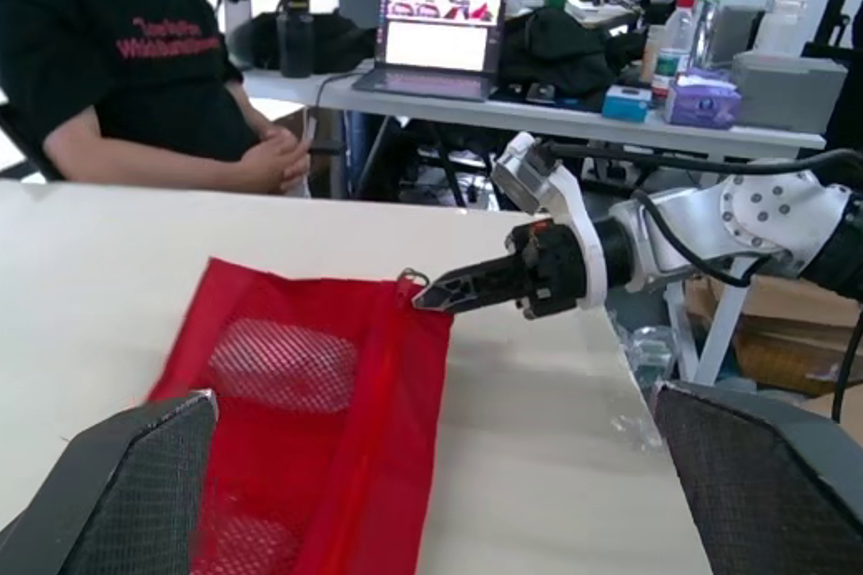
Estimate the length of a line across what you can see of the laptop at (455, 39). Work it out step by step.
Real size: about 28.3 cm
Edge pixels: (378, 33), (500, 44)
Size in the image = sqrt((500 - 378)^2 + (44 - 33)^2) = 122 px
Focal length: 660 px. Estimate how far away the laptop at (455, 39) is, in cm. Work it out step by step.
Depth = focal length * real size / size in the image = 660 * 28.3 / 122 = 153.1 cm
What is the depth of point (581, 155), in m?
0.415
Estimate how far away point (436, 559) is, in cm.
31.5
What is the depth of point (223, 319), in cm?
41.9
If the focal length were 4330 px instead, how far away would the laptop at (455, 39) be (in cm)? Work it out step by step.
Depth = focal length * real size / size in the image = 4330 * 28.3 / 122 = 1004.4 cm
